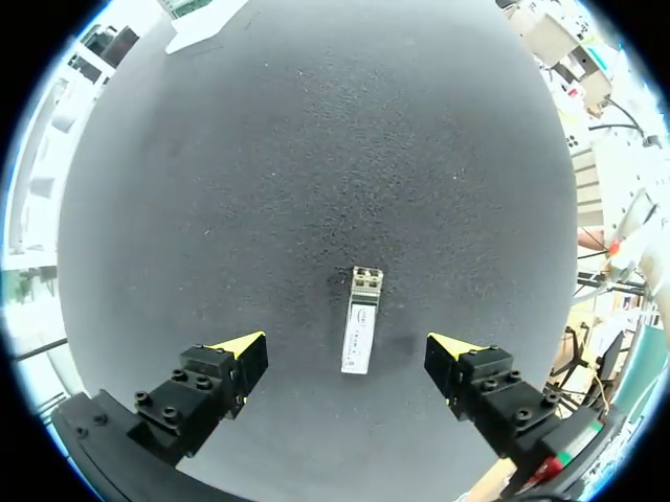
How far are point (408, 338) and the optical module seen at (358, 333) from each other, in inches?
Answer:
1.1
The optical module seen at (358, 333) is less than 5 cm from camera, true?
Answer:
no
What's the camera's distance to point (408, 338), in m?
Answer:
0.104
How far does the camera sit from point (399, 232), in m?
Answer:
0.104
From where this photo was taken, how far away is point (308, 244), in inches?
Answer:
4.1
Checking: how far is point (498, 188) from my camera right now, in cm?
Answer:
10.6
